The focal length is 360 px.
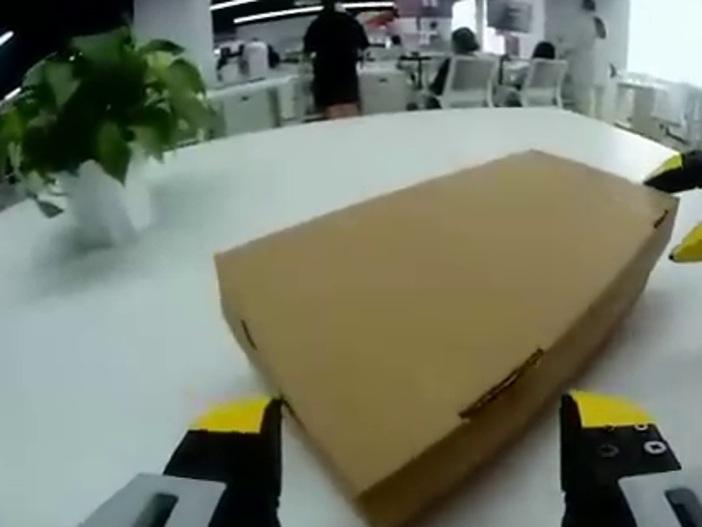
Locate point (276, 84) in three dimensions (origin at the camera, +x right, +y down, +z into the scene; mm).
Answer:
(-698, -1509, 2803)

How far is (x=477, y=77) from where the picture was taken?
2.345 m

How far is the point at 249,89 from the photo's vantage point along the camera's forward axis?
2667mm

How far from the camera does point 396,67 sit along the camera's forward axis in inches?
118.36

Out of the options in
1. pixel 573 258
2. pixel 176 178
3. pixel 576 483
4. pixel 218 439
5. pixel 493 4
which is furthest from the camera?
pixel 493 4

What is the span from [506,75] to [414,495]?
3.520m

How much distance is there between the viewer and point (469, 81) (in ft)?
7.704

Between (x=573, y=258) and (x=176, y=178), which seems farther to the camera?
(x=176, y=178)

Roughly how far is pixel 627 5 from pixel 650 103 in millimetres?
1860

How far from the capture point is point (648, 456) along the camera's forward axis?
5.8cm

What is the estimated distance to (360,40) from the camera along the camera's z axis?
233.2 centimetres

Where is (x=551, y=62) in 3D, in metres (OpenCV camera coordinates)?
(1.640, -1.729, 2.371)

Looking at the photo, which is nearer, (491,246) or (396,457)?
(396,457)

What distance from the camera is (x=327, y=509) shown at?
6.02 inches

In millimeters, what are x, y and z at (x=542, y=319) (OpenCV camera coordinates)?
(73, 23, 123)

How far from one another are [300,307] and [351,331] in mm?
25

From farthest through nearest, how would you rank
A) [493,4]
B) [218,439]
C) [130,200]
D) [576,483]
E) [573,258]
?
[493,4], [130,200], [573,258], [218,439], [576,483]

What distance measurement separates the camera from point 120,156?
0.335 meters

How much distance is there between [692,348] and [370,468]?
260 millimetres

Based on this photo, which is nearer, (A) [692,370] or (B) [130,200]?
(A) [692,370]

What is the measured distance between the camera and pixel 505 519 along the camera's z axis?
131 mm

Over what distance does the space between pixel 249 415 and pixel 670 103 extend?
5049 millimetres

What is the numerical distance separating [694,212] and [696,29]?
16.424 feet
